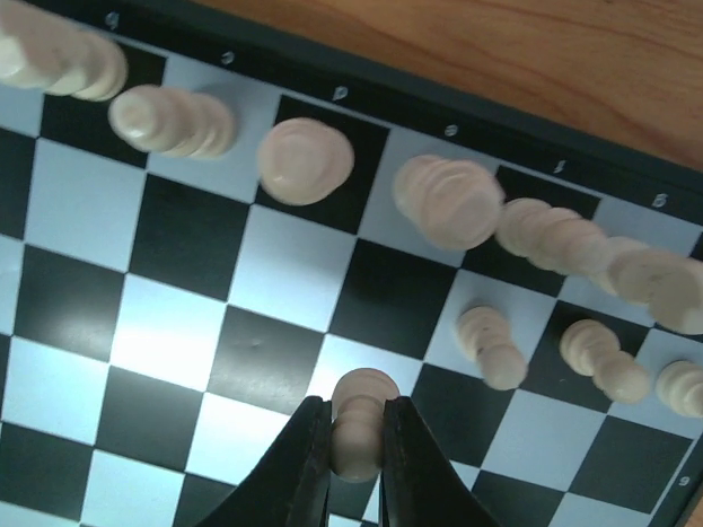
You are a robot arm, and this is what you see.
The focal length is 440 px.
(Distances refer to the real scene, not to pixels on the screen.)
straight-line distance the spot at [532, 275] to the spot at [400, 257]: 1.6 inches
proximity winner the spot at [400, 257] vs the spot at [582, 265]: the spot at [582, 265]
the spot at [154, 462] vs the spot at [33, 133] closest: the spot at [33, 133]
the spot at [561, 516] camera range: 6.0 inches
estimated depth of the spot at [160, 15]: 4.6 inches
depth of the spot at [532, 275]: 5.1 inches
